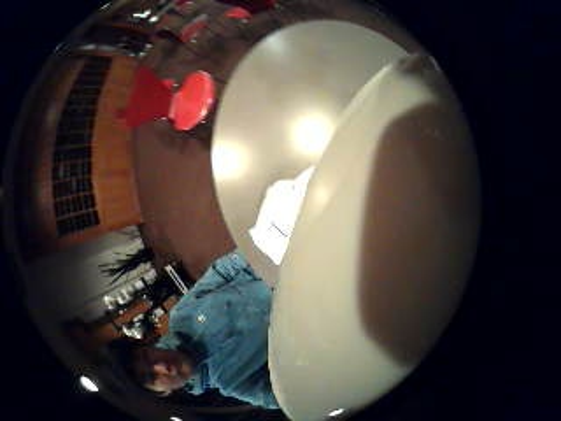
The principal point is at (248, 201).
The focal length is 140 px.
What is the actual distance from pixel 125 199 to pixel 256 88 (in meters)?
3.00

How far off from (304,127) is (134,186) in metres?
3.15

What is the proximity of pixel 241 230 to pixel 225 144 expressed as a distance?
241 millimetres

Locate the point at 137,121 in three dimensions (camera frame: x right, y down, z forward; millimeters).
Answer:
(-771, -552, 678)

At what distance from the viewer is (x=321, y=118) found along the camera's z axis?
0.836 ft

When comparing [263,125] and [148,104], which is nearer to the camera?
[263,125]

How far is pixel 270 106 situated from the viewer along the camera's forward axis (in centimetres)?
29.8

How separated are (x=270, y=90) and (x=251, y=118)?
94mm

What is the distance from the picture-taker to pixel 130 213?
2127 mm

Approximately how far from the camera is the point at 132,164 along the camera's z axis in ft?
7.23

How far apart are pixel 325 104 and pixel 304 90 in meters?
0.06

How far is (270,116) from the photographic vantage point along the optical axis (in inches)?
11.91

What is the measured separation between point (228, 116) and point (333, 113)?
273 millimetres

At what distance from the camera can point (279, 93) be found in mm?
283

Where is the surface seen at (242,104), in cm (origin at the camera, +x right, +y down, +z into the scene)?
(-1.7, -26.7, 32.3)

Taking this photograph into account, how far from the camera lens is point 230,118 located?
1.121 ft

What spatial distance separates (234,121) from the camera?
339mm

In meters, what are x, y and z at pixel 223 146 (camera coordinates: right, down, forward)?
(-0.070, -0.153, 0.360)

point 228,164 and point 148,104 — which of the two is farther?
point 148,104

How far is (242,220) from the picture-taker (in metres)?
0.36
